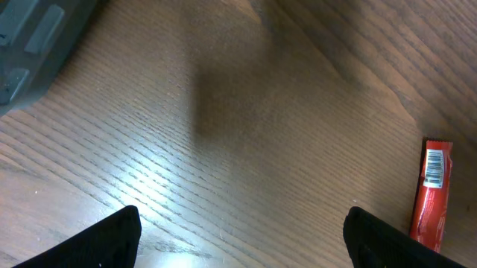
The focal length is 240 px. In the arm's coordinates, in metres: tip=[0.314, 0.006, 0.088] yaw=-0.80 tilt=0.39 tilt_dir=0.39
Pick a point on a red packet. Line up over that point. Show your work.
Red packet: pixel (426, 231)
Going straight down, the gripper lands at: (220, 163)
Gap right in the picture ≈ 0.185 m
Gap up in the picture ≈ -0.064 m
Picture right, in the arm's axes = (cos(yaw), sin(yaw)) = (cos(-0.80), sin(-0.80)) = (0.697, -0.717)
Picture up, in the arm's axes = (-sin(yaw), cos(yaw)) = (0.717, 0.697)
Move = gap right × picture right + gap up × picture up = 0.185 × (0.697, -0.717) + (-0.064) × (0.717, 0.697) = (0.083, -0.177) m
Goal = tip + move = (0.314, 0.006) + (0.083, -0.177) = (0.397, -0.171) m
Length of the move = √(0.083² + (-0.177)²) = 0.195 m
Already lined up (within 0.02 m)? 0.195 ≥ 0.02, so no
